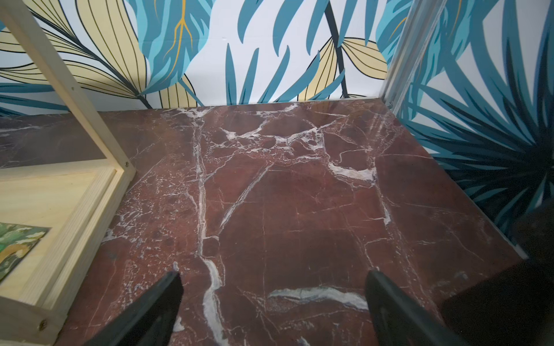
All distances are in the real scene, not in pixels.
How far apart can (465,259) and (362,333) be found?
0.131 metres

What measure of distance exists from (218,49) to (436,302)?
45.0 centimetres

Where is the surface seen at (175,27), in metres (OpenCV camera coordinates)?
(-0.169, -0.233, 0.339)

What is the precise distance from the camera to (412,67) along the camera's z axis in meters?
0.386

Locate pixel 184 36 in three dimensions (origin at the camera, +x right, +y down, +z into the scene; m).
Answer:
(-0.158, -0.225, 0.348)

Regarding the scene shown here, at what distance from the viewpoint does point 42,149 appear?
0.312m

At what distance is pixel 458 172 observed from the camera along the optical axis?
0.318 meters

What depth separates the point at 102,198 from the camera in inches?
8.69

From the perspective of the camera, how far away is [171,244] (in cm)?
20.6

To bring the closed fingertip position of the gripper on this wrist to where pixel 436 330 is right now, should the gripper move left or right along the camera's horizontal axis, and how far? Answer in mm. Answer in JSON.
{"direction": "right", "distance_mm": 51}

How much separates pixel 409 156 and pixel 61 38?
60.3 cm

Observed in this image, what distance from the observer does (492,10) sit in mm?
255

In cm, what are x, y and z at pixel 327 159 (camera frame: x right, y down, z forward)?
(8.2, -1.6, 29.0)

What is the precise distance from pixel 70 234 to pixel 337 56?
18.67 inches

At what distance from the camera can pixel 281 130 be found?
1.110ft

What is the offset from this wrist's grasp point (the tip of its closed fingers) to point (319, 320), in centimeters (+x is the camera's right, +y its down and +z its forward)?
(3.9, 6.6, 6.7)

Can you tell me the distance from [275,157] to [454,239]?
0.225 metres

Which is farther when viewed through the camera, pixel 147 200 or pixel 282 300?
pixel 147 200

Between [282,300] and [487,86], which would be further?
[487,86]

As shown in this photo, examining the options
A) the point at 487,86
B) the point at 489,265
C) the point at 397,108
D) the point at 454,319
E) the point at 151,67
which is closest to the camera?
the point at 454,319

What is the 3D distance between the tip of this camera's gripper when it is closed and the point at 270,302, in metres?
0.096

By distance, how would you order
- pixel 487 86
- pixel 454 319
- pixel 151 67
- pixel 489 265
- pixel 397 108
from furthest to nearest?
pixel 397 108 > pixel 151 67 > pixel 487 86 > pixel 489 265 > pixel 454 319

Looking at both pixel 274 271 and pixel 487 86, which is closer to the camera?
pixel 274 271

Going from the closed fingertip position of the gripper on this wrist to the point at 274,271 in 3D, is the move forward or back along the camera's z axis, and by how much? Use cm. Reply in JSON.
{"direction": "forward", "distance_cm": 9.3}

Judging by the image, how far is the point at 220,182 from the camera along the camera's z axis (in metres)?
0.263

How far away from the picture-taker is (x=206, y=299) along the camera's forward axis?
17.3 cm

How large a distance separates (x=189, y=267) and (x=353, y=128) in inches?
12.33
